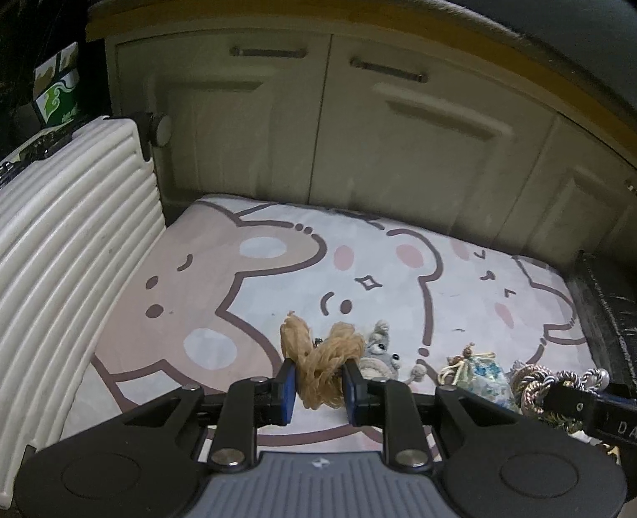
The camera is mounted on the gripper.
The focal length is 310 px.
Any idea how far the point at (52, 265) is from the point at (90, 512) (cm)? Close to 29.3 centimetres.
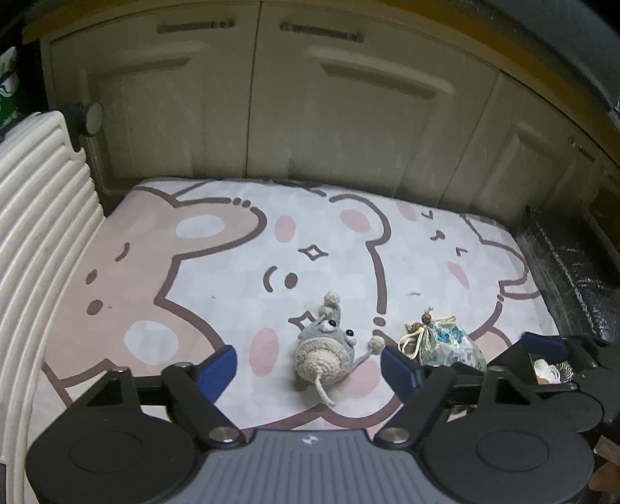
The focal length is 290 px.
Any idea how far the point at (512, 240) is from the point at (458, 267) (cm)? Close to 21.1 centimetres.
